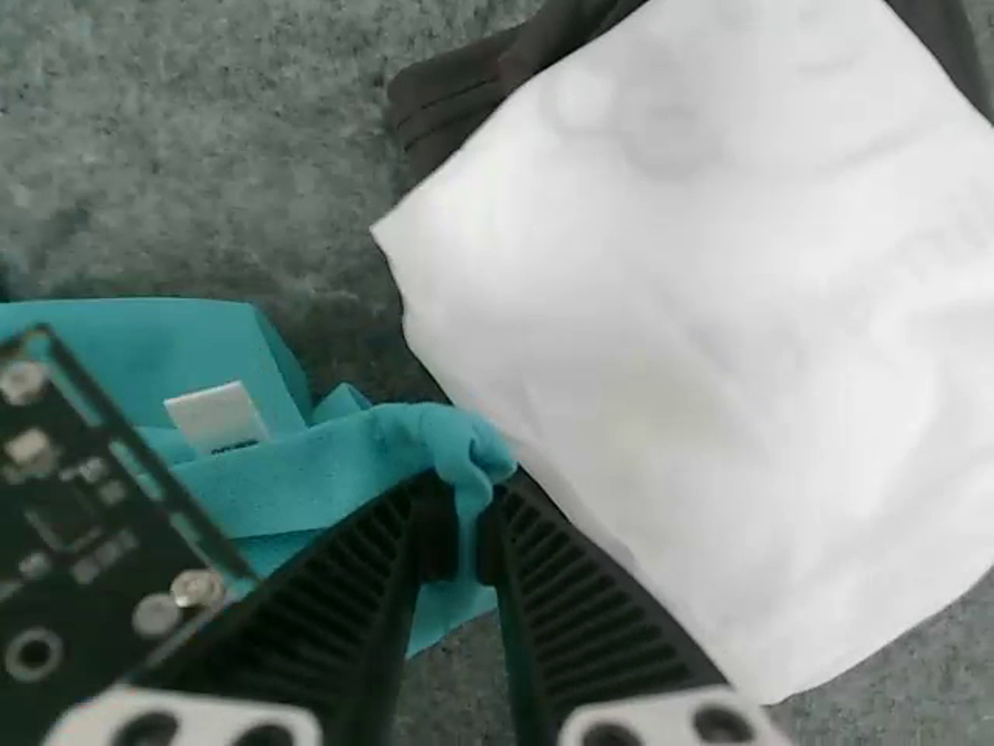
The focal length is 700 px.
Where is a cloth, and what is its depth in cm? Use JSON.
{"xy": [336, 454], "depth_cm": 14.0}
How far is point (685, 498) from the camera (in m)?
0.165
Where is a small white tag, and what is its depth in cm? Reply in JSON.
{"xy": [219, 418], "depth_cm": 14.0}
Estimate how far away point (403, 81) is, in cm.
19.7
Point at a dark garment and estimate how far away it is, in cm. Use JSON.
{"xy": [443, 97], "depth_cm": 19.6}
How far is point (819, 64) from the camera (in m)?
0.177
